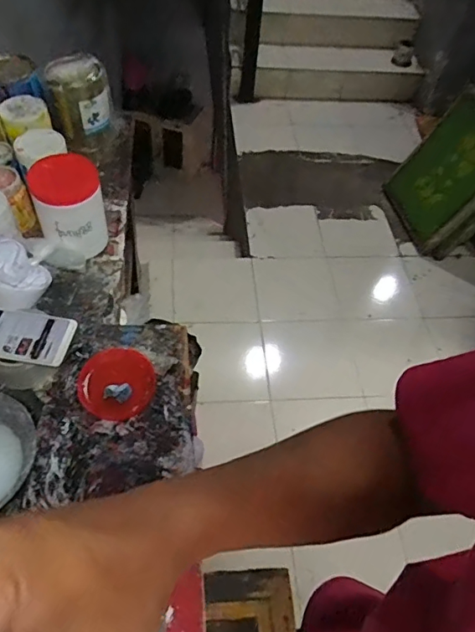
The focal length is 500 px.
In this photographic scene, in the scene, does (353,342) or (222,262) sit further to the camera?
(222,262)

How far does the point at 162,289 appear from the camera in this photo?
1738mm

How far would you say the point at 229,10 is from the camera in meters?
2.33

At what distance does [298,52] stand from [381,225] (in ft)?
3.77

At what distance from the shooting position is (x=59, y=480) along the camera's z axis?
606 millimetres

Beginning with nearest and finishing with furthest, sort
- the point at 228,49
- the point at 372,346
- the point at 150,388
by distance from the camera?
1. the point at 150,388
2. the point at 372,346
3. the point at 228,49

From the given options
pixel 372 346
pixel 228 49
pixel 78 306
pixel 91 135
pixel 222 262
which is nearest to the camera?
pixel 78 306

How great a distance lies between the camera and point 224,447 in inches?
61.39

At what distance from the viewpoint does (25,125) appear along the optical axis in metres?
0.86

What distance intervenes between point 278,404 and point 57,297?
3.084ft

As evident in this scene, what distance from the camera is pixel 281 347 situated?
5.915ft

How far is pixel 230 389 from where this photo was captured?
1.85 m

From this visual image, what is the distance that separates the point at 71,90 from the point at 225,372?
1.16 meters

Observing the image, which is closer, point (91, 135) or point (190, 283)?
point (91, 135)

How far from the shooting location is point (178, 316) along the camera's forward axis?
5.745 ft

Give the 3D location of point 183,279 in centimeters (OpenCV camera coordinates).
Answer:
(-19.5, -13.4, 179.3)

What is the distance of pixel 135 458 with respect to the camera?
628 mm

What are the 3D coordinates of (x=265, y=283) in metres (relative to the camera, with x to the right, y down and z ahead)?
(0.106, -0.122, 1.850)

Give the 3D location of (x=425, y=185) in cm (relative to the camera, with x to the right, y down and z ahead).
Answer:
(70.8, -49.1, 186.5)

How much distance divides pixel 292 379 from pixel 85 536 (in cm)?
167.3

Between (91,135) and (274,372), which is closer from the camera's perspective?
(91,135)

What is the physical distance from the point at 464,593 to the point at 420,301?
1631 mm

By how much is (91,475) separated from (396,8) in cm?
244.5
